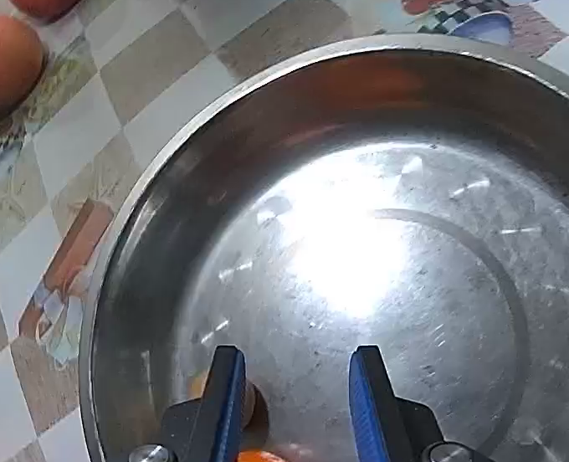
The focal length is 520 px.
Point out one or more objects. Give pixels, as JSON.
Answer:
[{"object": "small brown fruit", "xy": [248, 405]}]

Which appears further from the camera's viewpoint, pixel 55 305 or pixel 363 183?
pixel 55 305

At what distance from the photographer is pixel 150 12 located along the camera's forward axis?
0.31 metres

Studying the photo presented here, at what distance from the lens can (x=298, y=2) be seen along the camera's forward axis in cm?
25.6

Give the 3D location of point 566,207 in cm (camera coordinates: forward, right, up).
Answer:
(16.8, 10.3, 0.8)

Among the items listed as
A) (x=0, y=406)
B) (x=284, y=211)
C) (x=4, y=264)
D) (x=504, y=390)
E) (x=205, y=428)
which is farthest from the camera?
(x=4, y=264)

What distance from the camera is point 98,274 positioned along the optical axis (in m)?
0.21

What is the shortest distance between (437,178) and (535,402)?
3.69 inches

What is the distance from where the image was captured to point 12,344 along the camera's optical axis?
0.27 metres

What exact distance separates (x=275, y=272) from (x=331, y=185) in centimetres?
4.3

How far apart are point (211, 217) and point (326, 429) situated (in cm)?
10.3

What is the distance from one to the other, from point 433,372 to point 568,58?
14.2 centimetres

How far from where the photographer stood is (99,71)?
1.014 ft

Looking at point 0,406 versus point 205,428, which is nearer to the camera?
point 205,428

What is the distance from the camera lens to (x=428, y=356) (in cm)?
17.8

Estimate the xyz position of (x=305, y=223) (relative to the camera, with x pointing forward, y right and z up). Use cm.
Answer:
(21.5, 0.9, 0.3)

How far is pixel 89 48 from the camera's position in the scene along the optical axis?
1.064 feet

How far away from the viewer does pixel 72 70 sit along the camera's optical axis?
1.066 ft
